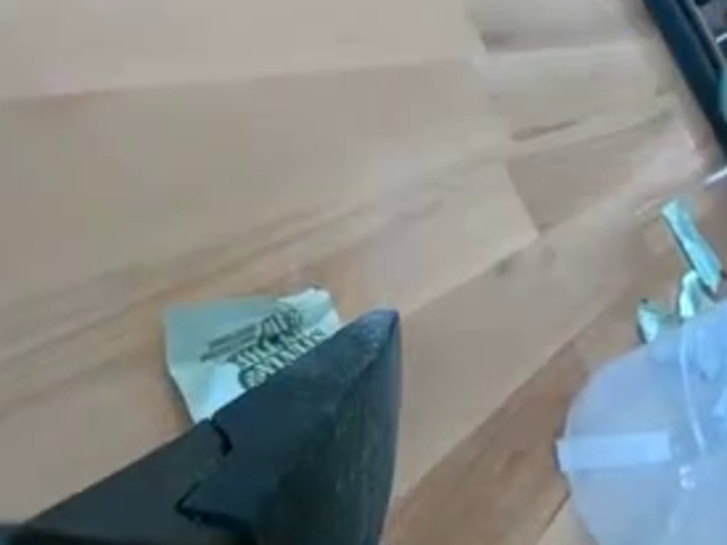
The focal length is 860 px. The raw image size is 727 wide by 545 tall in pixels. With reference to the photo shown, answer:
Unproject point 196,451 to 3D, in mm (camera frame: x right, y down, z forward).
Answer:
(-13, 14, 72)

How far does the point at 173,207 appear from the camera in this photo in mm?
237

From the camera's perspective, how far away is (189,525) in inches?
2.40

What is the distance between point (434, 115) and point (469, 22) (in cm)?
8.6

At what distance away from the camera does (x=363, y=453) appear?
8.8 centimetres

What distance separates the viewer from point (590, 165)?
449 mm

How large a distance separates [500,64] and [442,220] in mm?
131

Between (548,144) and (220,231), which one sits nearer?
(220,231)

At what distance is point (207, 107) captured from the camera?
262mm

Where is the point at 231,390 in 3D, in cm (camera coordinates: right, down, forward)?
(-3.1, 2.9, 22.2)

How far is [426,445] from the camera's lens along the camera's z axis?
26.8 cm

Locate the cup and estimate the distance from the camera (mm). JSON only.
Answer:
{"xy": [678, 459], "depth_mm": 275}

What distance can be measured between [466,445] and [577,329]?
10.6 centimetres

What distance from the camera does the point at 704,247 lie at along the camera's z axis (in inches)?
20.69

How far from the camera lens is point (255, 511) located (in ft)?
0.21

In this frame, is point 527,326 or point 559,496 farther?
point 527,326

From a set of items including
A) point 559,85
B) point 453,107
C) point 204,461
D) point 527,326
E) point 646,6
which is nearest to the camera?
point 204,461

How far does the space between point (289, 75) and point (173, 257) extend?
9.4 cm
